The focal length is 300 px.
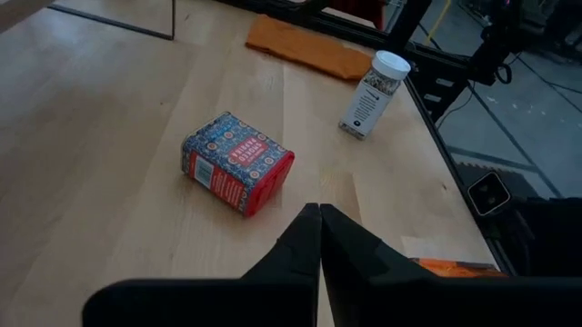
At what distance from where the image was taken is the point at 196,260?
0.227m

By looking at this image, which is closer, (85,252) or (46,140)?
(85,252)

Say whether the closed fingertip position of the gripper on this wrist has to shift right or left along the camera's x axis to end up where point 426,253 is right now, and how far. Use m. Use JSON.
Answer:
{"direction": "right", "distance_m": 0.127}

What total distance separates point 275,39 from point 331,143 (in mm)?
251

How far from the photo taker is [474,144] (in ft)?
6.768

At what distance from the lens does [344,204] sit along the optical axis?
1.028ft

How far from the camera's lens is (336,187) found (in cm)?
32.6

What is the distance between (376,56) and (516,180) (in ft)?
6.854

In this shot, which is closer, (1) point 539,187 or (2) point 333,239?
(2) point 333,239

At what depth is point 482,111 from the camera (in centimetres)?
249.0

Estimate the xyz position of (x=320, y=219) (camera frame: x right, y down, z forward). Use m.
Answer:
(0.008, 0.016, 0.089)

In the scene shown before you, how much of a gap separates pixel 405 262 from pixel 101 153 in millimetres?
285

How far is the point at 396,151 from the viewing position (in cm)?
41.0

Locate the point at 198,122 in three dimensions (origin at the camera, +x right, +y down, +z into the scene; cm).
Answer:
(-10.6, -5.0, 33.1)

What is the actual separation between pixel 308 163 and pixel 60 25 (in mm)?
367

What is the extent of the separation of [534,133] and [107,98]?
3.156m

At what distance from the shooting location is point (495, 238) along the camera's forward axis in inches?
13.57

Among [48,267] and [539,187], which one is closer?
[48,267]

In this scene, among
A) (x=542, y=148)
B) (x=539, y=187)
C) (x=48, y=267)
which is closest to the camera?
(x=48, y=267)

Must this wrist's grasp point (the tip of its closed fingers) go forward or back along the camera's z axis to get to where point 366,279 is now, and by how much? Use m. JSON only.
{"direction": "back", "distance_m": 0.052}

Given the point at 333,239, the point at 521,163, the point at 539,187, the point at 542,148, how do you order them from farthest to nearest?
the point at 542,148
the point at 521,163
the point at 539,187
the point at 333,239

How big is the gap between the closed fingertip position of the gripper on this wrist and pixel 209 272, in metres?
0.150

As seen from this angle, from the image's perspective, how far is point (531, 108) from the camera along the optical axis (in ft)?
9.486

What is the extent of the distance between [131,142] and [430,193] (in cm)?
34.6

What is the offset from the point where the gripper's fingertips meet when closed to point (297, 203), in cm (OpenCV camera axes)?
(-0.5, 1.8, 18.7)

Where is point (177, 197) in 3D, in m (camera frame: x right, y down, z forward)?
(-0.102, 0.028, 0.260)

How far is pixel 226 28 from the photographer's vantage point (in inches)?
19.88
